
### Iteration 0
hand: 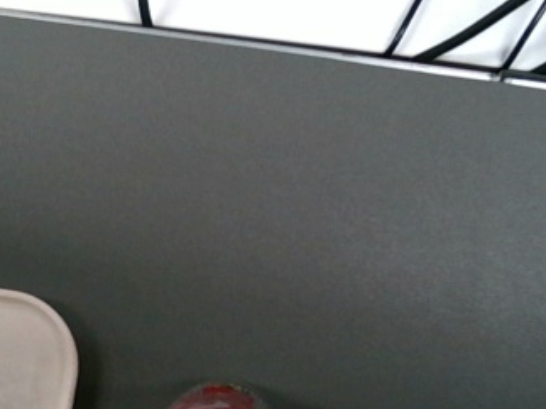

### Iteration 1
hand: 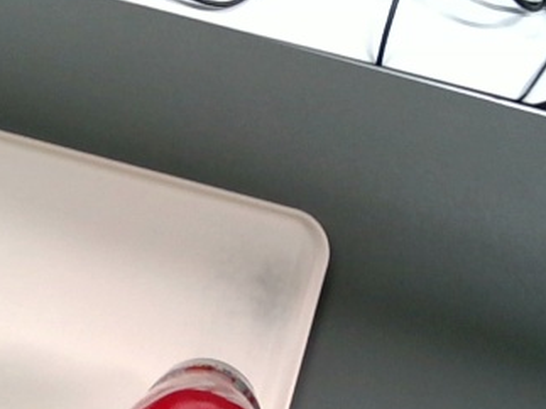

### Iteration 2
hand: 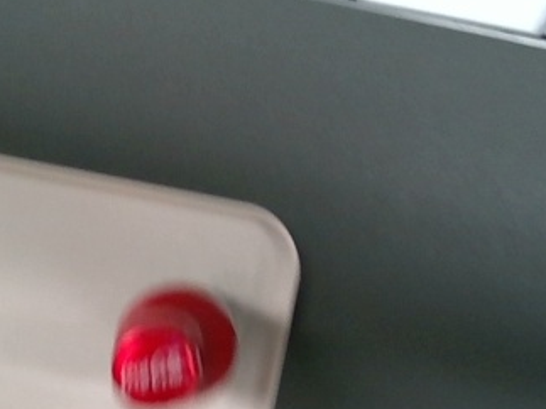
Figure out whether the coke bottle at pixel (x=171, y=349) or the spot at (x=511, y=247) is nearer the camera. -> The coke bottle at pixel (x=171, y=349)
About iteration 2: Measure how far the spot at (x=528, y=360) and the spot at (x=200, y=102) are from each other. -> 0.24 metres
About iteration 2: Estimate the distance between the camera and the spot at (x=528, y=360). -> 0.39 metres
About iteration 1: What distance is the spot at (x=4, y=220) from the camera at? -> 0.52 metres
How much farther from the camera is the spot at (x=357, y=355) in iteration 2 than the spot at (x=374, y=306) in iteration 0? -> 0.08 metres
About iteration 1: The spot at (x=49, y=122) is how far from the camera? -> 0.53 metres
